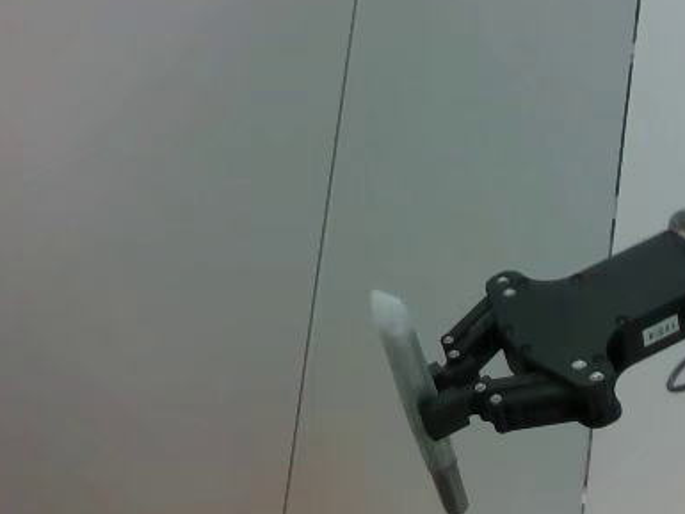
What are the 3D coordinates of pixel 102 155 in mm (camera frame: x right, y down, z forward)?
(-126, -53, 568)

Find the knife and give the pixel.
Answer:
(415, 397)

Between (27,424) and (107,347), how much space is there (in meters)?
0.06

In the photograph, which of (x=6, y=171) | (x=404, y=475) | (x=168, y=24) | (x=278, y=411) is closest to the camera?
(x=6, y=171)

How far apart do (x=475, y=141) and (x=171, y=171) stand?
0.31 m

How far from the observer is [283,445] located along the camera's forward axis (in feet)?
2.25

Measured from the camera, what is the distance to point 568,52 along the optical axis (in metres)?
0.94

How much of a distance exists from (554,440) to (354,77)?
407 mm

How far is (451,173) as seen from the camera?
0.81m

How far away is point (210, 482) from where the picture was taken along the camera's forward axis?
63.9 centimetres

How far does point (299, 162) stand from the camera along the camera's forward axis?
0.68m

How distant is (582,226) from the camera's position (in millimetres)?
973

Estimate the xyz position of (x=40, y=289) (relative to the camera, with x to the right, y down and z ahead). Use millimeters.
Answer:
(-151, 16, 544)

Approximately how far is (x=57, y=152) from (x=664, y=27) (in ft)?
2.19

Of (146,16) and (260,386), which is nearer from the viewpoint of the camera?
(146,16)

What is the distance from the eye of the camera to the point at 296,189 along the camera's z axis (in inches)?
26.86

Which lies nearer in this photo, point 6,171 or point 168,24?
point 6,171

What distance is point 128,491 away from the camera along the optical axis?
0.59m
